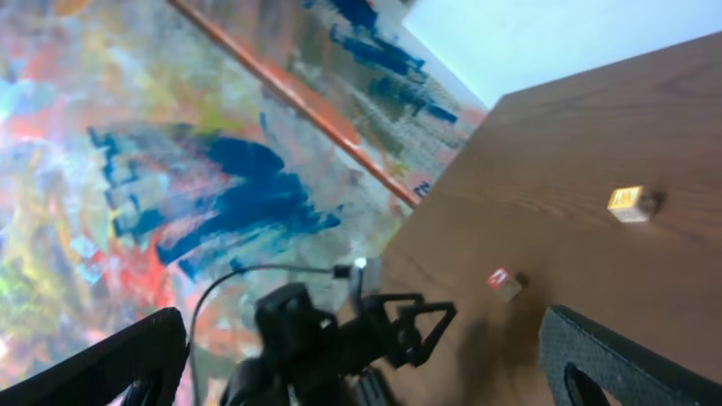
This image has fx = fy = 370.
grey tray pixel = not found
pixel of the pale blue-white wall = (542,45)
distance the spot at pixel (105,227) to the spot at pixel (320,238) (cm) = 65
